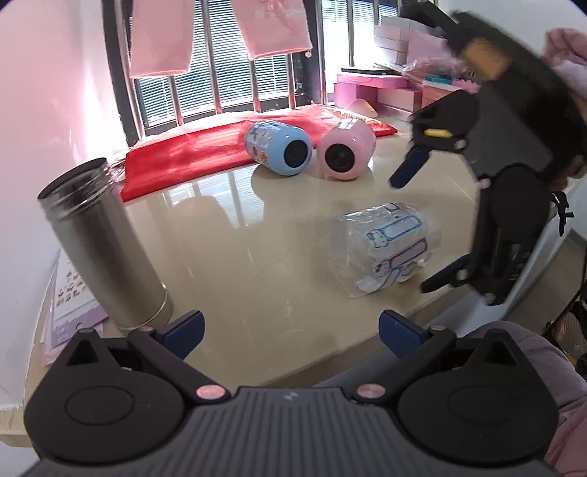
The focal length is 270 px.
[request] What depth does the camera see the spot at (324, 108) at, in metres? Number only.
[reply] 0.851
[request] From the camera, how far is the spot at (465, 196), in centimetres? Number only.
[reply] 36.3
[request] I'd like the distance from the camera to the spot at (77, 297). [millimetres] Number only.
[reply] 248
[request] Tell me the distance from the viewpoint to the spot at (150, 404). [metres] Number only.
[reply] 0.049
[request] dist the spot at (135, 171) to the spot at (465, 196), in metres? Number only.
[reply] 0.643
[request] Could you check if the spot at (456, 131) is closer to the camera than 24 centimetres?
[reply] yep
